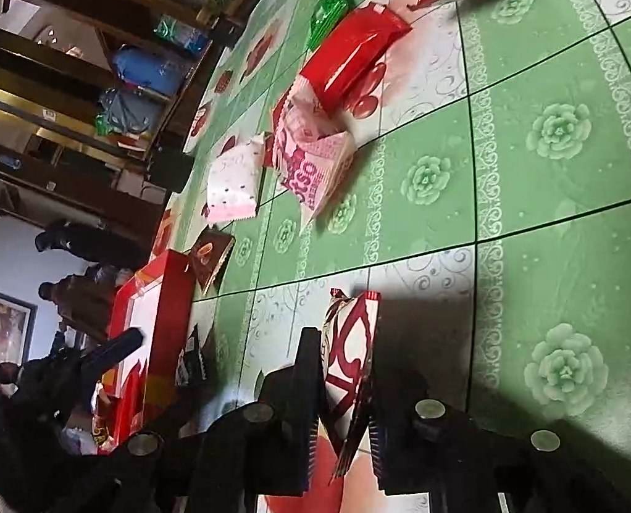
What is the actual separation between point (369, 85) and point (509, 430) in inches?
6.46

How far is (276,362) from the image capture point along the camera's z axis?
0.175 metres

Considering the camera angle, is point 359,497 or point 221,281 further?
point 221,281

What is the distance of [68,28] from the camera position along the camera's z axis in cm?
255.0

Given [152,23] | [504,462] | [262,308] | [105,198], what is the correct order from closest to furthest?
1. [504,462]
2. [262,308]
3. [152,23]
4. [105,198]

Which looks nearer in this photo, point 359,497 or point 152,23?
point 359,497

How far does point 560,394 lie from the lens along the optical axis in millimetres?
70

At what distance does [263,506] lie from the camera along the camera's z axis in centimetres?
14.9

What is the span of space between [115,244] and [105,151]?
1.541 metres

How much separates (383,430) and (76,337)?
11.832 feet

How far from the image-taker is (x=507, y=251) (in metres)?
0.094

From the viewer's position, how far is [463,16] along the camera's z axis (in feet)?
0.434

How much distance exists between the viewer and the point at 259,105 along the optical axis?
1.055 feet

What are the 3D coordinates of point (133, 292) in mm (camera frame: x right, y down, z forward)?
(-251, 51, 479)

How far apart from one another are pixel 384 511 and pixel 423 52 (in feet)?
0.594

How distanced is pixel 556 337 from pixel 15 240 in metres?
5.587

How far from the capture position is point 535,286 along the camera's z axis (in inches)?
3.33

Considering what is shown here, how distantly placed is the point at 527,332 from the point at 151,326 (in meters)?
0.396

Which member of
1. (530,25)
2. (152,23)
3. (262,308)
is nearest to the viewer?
(530,25)

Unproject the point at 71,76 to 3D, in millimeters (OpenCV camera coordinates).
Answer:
(-1504, -1059, 1766)

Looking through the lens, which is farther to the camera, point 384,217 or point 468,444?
point 384,217

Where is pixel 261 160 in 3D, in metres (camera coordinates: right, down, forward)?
(-0.038, -0.065, 0.254)

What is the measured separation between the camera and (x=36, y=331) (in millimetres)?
3836
